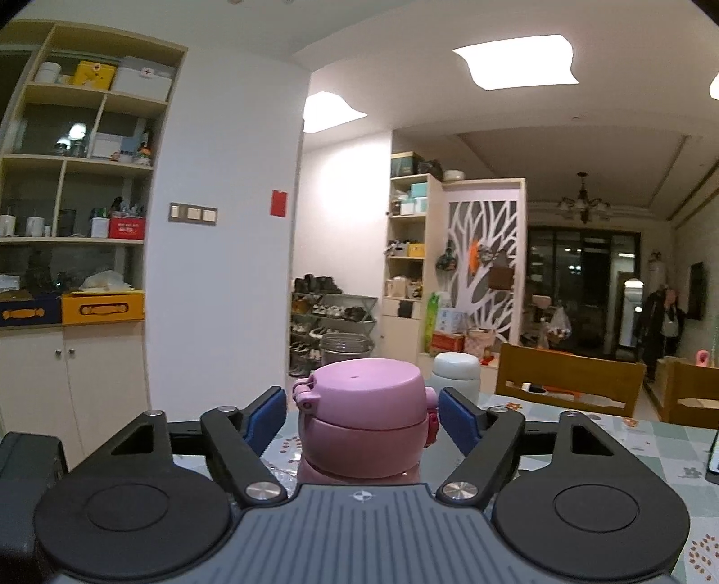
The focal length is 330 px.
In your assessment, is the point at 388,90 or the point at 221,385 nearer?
the point at 221,385

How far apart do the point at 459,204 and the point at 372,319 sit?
4.741 feet

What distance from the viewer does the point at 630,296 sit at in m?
4.46

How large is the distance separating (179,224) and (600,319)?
6.10 m

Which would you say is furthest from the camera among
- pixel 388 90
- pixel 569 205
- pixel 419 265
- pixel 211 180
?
pixel 569 205

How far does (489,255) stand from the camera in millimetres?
2979

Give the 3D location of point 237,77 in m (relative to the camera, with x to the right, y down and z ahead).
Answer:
(-0.727, -1.296, 1.606)

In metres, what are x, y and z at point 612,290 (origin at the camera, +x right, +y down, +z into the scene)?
(4.406, -0.111, 4.629)

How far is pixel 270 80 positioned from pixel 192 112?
62.4 cm

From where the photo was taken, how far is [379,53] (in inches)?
78.24

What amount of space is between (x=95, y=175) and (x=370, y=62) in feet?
6.61

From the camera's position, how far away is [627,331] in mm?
4478

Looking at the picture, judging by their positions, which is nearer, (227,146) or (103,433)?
(103,433)

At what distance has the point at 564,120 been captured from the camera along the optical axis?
246.0 centimetres

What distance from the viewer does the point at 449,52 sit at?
1.88m

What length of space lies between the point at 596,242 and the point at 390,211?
13.617 ft

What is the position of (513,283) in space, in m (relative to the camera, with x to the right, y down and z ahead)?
(1.387, -0.088, 2.807)

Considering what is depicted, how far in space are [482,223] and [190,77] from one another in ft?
8.89

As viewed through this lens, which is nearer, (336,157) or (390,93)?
(390,93)

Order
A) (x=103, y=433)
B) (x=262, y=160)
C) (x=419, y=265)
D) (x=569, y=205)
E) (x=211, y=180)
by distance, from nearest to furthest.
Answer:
(x=103, y=433)
(x=211, y=180)
(x=262, y=160)
(x=419, y=265)
(x=569, y=205)

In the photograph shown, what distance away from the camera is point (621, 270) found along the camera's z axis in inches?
178.17

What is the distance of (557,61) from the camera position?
1.60 m

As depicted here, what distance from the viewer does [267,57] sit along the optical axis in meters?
1.74
